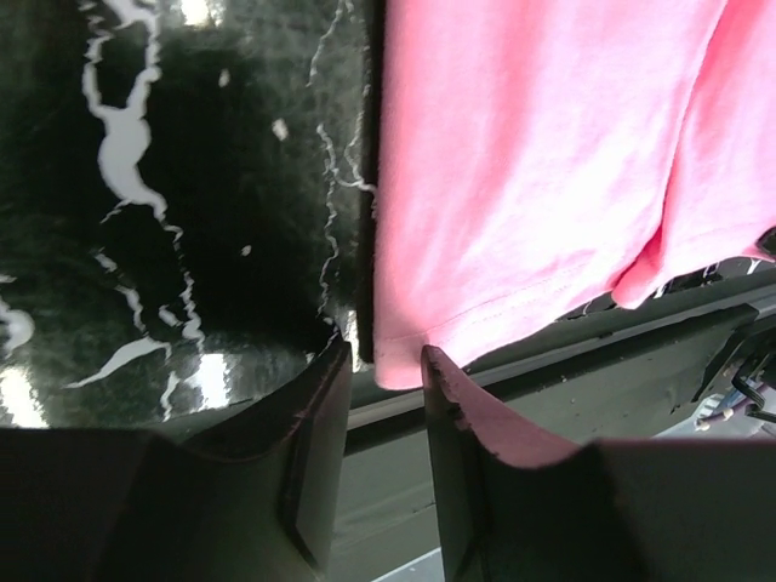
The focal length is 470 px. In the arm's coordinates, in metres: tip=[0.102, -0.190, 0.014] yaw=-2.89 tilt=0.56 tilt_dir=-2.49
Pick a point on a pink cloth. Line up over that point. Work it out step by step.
Pink cloth: at (577, 146)
Spot straight below the gripper: (382, 354)
Offset right in the picture ≈ 0.066 m
Offset up in the picture ≈ 0.056 m
Picture right, in the arm's axes = (cos(yaw), sin(yaw)) = (cos(-2.89), sin(-2.89)) = (-0.969, -0.249)
Picture up, in the arm's axes = (-sin(yaw), cos(yaw)) = (0.249, -0.969)
Move = offset right * picture right + offset up * picture up = 0.066 * (-0.969, -0.249) + 0.056 * (0.249, -0.969) = (-0.050, -0.071) m
Goal = tip + move = (0.102, -0.190) + (-0.050, -0.071) = (0.052, -0.261) m
Distance to move = sqrt((-0.050)^2 + (-0.071)^2) = 0.087 m
Lined up already (within 0.02 m)? 0.087 >= 0.02, so no
